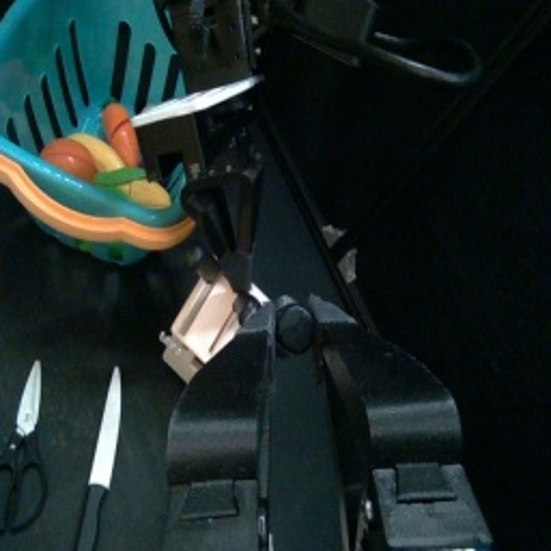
please estimate depth for pixel 24,162

approx. 24.8 cm

Estimate how far from the lens pixel 57,287 is.

approx. 33.8 cm

Can you tell how much farther the camera is from pixel 121,418 than from pixel 50,188?

approx. 6.1 cm

What's the z-distance of pixel 168,261 from the camera?

approx. 40.1 cm

please estimate depth for pixel 44,412

approx. 29.5 cm

How far back from the lens is pixel 13,315?

approx. 31.3 cm

What is the Euclidean distance between pixel 168,261 and pixel 24,162?

approx. 17.2 cm

